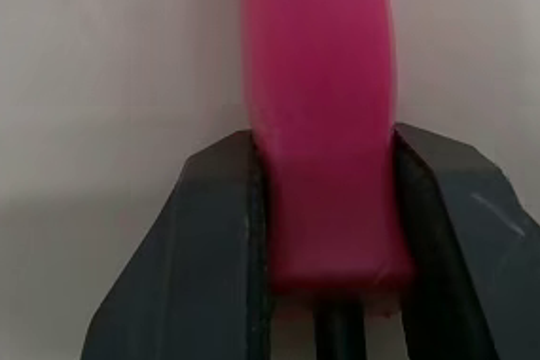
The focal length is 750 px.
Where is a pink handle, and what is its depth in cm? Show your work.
Position in the image: (317, 14)
Edge pixels: (243, 30), (388, 17)
Size in the image = √((388 − 243)² + (30 − 17)²) = 146 px
Physical size ≈ 1.8 cm
Depth = focal length × physical size ÷ size in the image = 750 × 1.8 ÷ 146 = 9.2 cm
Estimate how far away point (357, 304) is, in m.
0.082
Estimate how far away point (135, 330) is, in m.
0.063
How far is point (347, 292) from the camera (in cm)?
8.0
